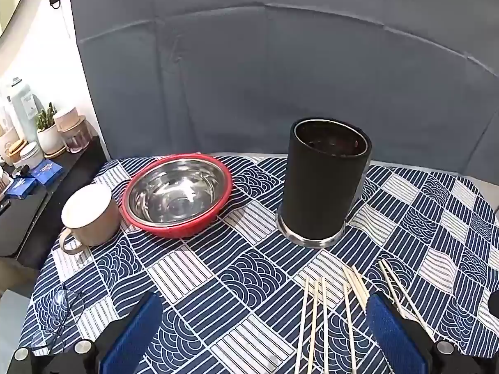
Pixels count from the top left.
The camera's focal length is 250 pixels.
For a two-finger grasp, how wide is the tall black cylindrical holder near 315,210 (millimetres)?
Approx. 97 millimetres
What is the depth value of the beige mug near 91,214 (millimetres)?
Approx. 326 millimetres
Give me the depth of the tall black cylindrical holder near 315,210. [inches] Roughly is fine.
Approx. 13 inches
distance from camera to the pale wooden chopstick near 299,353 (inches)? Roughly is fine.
Approx. 11 inches
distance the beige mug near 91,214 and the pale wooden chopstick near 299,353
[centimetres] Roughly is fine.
Approx. 36 centimetres
